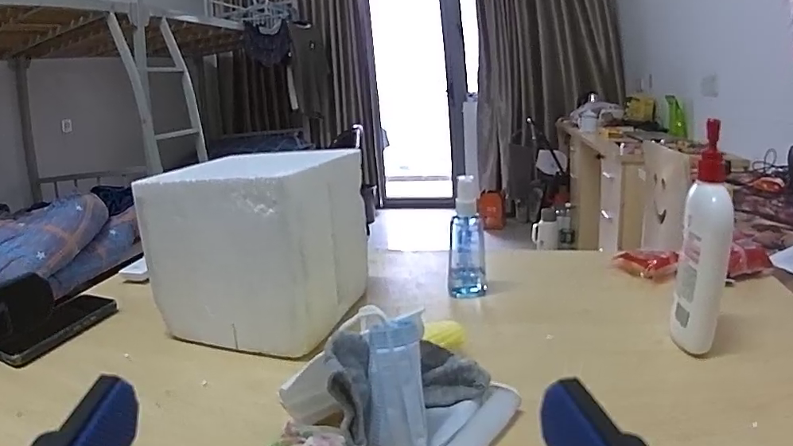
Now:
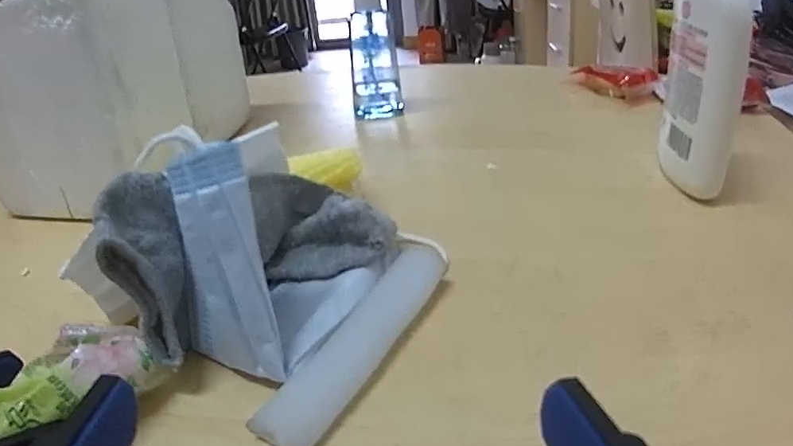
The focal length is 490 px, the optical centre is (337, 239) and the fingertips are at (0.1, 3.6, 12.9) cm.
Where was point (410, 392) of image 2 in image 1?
out of view
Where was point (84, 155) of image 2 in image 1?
[263, 308]
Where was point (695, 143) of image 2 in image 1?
[691, 315]
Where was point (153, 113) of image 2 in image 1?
[318, 284]
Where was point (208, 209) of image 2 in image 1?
[399, 359]
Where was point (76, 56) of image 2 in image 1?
[273, 237]
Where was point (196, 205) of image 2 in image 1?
[392, 356]
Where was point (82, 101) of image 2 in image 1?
[270, 268]
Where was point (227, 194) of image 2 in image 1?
[410, 351]
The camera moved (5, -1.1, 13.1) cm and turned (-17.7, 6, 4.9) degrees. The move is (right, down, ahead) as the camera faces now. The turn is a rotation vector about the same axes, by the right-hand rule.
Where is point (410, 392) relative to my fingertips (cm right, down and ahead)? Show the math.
Match in image 1: out of view, so can't triangulate
Estimated depth: about 17.1 cm
Right of the camera: about 2.7 cm
Down from the camera: about 5.6 cm
From the fingertips = (right, down, depth) - fingertips = (2.7, 5.6, 17.1) - (0.1, 3.6, 12.9) = (2.6, 2.0, 4.2) cm
Between the fingers? no
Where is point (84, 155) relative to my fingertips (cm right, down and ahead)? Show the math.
Match in image 1: (263, 308)
Lens distortion: too large to triangulate
Estimated depth: about 27.4 cm
Right of the camera: about -15.9 cm
Down from the camera: about -5.3 cm
From the fingertips = (right, down, depth) - fingertips = (-15.9, -5.3, 27.4) - (0.1, 3.6, 12.9) = (-16.0, -8.9, 14.5) cm
Between the fingers? no
